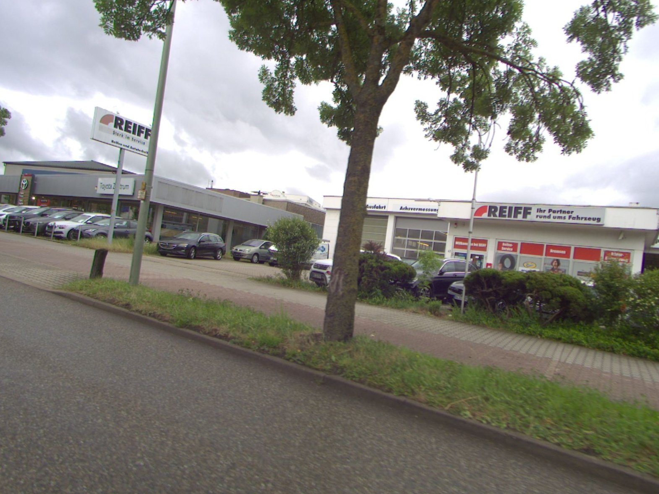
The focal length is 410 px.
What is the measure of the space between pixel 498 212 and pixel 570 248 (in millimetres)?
3687

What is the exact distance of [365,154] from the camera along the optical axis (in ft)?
18.3

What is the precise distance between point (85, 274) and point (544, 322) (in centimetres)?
1165

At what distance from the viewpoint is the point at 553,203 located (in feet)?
62.5

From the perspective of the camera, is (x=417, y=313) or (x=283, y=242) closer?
(x=417, y=313)

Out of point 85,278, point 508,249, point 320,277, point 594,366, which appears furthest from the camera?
point 508,249

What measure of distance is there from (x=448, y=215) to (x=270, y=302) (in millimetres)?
14602

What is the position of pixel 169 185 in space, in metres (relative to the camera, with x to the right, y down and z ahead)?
(-9.99, -3.67, 26.62)

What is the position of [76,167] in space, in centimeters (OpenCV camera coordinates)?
(-4500, -1362, 7687)

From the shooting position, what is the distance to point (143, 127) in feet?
71.1

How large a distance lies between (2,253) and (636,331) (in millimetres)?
18085

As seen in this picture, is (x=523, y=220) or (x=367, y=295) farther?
(x=523, y=220)

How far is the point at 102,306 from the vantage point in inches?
290

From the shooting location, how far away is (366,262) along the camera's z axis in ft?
42.4

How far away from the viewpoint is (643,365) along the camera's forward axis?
301 inches

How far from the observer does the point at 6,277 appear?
9.53 metres

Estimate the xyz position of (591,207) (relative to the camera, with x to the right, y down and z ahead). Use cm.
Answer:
(1178, -170, 1805)

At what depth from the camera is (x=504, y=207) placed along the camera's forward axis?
2020 centimetres

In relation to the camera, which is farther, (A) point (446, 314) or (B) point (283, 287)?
(B) point (283, 287)

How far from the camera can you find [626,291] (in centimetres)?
917

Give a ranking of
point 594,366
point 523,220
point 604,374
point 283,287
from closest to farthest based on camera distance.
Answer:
point 604,374, point 594,366, point 283,287, point 523,220

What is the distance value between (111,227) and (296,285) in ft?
38.8

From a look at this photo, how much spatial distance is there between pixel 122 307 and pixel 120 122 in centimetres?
1632
